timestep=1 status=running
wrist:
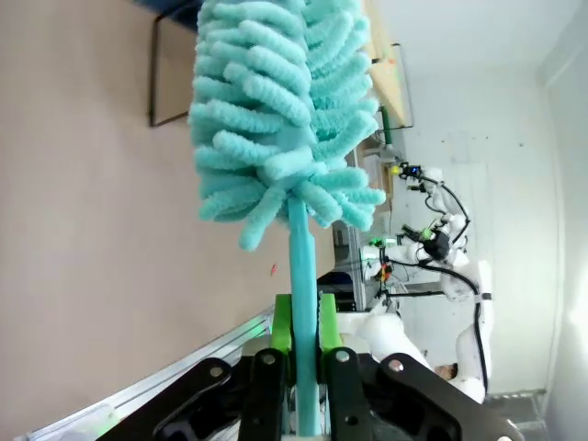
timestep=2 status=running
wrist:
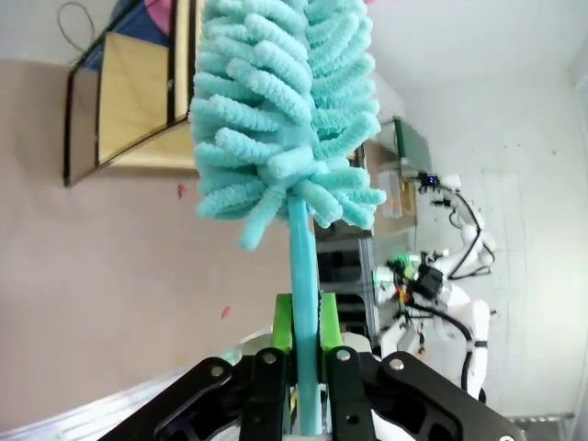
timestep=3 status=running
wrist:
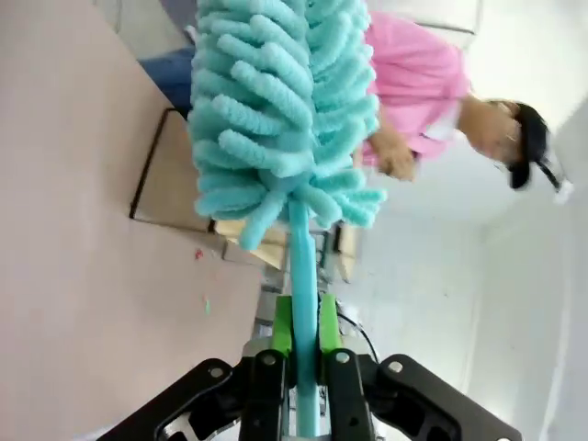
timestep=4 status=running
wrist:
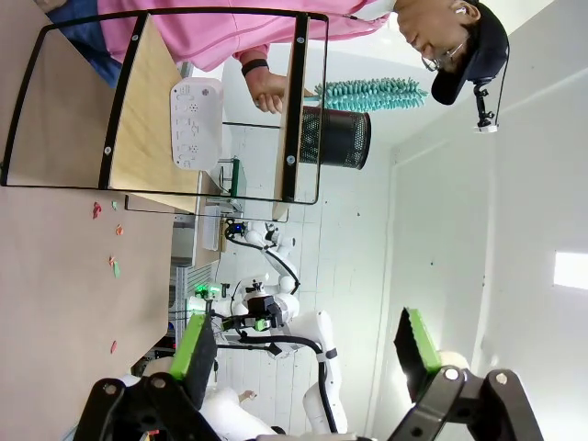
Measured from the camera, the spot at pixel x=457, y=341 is 228 centimeters away.
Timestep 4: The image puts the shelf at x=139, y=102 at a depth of 33 centimeters.
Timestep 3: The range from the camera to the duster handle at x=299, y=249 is 12 centimeters.
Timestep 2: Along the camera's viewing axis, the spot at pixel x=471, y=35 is 246 centimeters out.
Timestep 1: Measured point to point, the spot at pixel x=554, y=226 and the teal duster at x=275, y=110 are 437 centimeters apart.
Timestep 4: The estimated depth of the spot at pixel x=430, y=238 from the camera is 295 centimeters.
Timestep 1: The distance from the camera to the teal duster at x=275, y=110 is 12 centimeters.
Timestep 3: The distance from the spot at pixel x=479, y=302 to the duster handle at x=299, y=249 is 439 centimeters.
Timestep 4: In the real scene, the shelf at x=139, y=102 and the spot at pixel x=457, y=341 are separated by 259 centimeters, point to point.
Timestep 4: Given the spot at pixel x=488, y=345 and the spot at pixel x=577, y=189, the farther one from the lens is the spot at pixel x=488, y=345.
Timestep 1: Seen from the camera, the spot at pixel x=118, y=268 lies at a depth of 43 centimeters.
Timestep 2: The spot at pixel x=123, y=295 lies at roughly 55 centimeters from the camera.
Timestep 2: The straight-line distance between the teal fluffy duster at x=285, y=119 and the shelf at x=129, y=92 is 41 centimeters.
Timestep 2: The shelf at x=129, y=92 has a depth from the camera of 41 centimeters.
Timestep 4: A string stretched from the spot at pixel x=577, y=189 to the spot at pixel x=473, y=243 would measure 105 centimeters.
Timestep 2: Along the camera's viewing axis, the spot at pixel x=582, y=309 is 278 centimeters out.
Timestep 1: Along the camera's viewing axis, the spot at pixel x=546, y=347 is 330 centimeters out.
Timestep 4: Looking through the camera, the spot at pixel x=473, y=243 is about 217 centimeters away.
